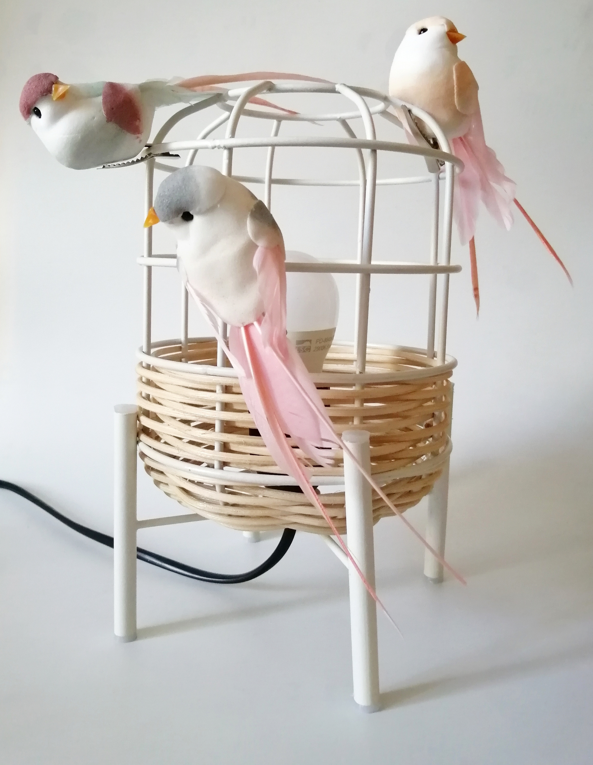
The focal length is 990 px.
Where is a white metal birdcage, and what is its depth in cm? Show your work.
Pixel: (349, 379)
Endpoints: (349, 90), (358, 701)
Apparent size = sqrt((358 - 349)^2 + (701 - 90)^2) = 611 px
Actual size: about 32.1 cm
Distance = focal length * actual size / apparent size = 990 * 32.1 / 611 = 52.0 cm
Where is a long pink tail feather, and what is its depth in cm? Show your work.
Pixel: (277, 432)
Endpoints: (231, 329), (399, 632)
Apparent size = sqrt((399 - 231)^2 + (632 - 329)^2) = 346 px
Actual size: about 16.2 cm
Distance = focal length * actual size / apparent size = 990 * 16.2 / 346 = 46.4 cm
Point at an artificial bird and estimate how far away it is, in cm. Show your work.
Pixel: (254, 318)
Endpoints: (184, 168), (380, 603)
Apparent size = sqrt((380 - 184)^2 + (603 - 168)^2) = 477 px
Actual size: about 22.0 cm
Distance = focal length * actual size / apparent size = 990 * 22.0 / 477 = 45.7 cm
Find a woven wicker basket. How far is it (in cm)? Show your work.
Pixel: (350, 404)
Endpoints: (141, 439), (446, 427)
Apparent size = sqrt((446 - 141)^2 + (439 - 427)^2) = 305 px
Actual size: about 16.0 cm
Distance = focal length * actual size / apparent size = 990 * 16.0 / 305 = 51.9 cm
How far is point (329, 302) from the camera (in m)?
0.581
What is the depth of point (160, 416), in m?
0.537
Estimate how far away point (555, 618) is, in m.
0.585
